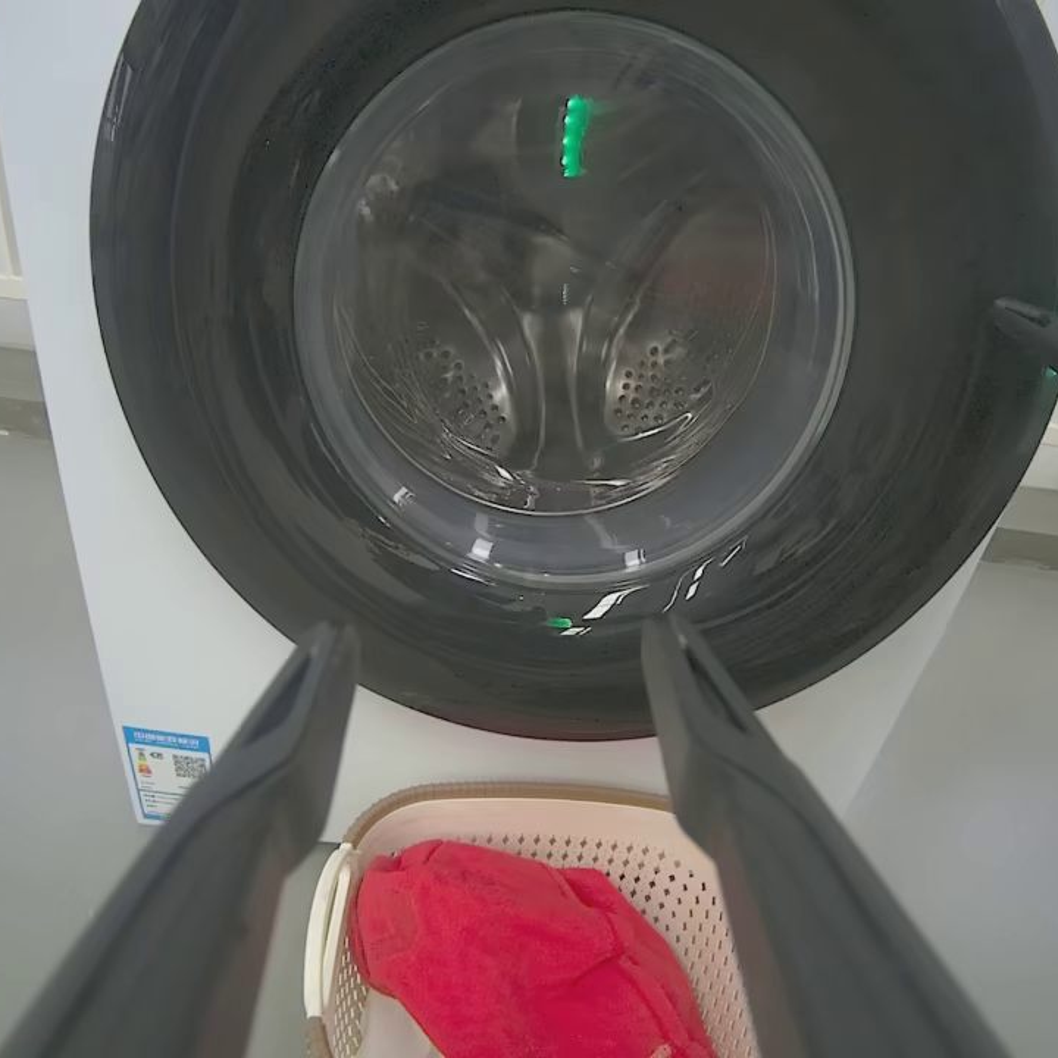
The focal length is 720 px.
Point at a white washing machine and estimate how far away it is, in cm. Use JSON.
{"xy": [519, 276], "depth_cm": 41.5}
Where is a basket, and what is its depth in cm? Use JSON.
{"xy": [598, 828], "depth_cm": 56.4}
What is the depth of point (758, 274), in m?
0.409
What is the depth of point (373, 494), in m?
0.443
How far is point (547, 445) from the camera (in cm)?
46.7
